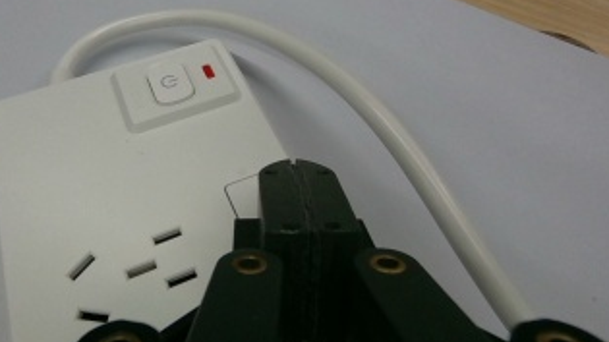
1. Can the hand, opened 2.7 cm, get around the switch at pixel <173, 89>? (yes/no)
Yes.
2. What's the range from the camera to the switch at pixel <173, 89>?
13.8 cm.
